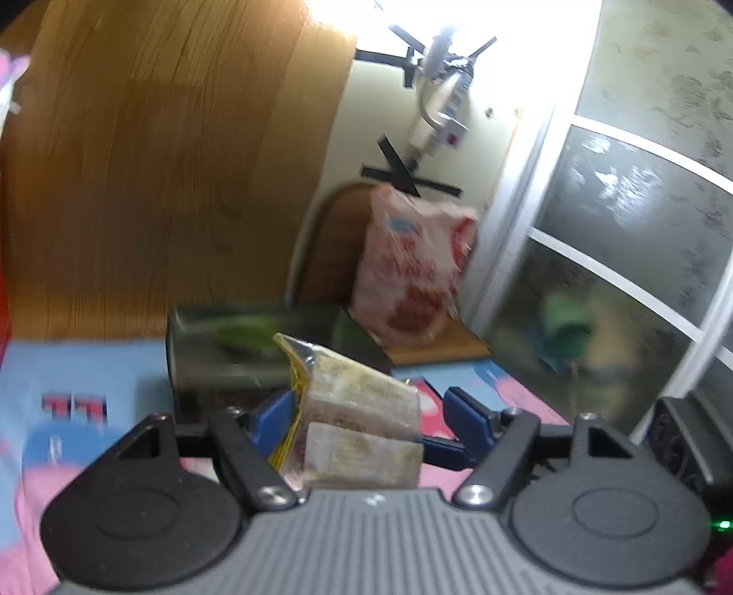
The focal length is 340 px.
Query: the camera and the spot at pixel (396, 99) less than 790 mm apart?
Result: Yes.
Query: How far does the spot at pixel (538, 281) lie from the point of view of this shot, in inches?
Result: About 25.7 in.
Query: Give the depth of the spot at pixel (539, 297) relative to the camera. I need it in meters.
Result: About 0.652 m.
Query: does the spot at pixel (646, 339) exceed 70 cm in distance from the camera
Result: No.
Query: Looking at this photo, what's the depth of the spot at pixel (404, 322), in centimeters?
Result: About 51.0 cm.
